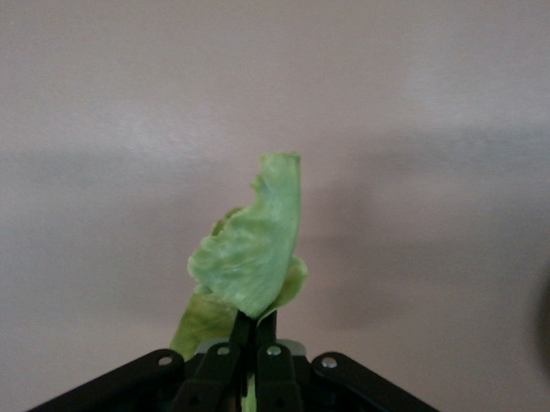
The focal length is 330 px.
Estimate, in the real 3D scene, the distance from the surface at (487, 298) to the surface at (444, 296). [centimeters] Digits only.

3.3

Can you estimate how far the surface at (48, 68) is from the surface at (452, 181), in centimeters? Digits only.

32.0

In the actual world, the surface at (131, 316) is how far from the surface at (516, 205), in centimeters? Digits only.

32.5

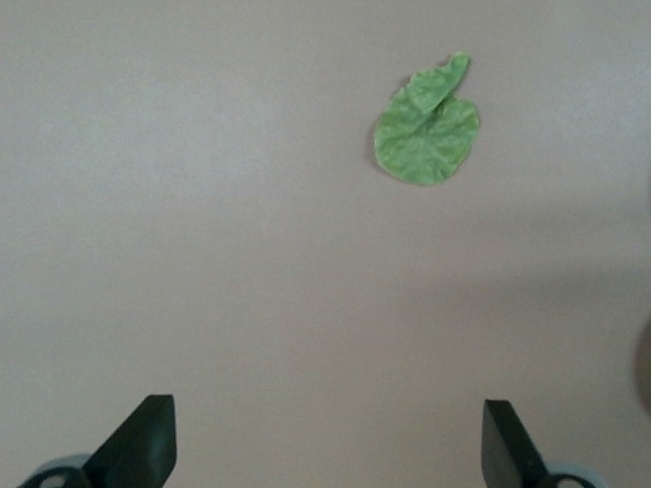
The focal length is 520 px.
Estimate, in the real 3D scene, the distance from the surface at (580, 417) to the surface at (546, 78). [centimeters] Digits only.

39.2

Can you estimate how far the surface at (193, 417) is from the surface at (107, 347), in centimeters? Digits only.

12.8

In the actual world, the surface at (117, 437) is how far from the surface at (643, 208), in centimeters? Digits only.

59.7

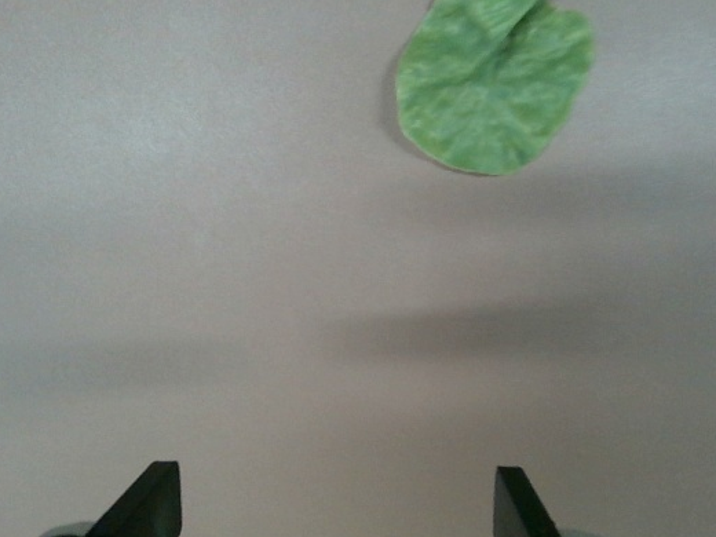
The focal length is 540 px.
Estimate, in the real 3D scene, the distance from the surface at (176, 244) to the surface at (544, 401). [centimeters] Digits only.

26.6

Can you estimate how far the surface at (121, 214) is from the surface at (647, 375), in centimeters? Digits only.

36.3

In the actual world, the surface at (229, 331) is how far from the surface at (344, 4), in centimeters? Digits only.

21.1

